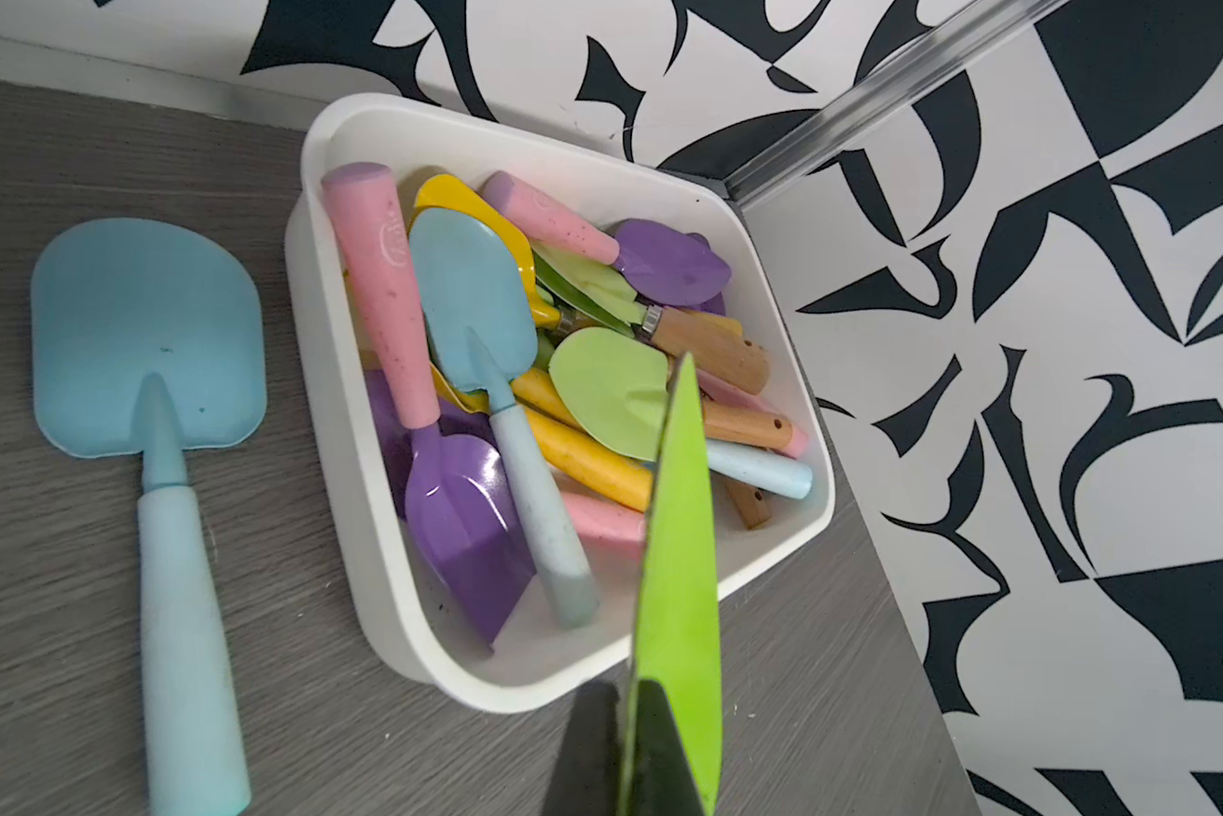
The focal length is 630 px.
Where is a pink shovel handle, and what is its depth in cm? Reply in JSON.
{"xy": [359, 188], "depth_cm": 22.6}
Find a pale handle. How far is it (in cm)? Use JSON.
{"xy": [197, 771], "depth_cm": 18.9}
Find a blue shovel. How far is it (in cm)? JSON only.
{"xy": [147, 312], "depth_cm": 23.5}
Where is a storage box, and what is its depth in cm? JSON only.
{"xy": [402, 134], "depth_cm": 29.0}
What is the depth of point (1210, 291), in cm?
51.1
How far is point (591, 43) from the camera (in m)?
0.428
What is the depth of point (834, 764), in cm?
46.7
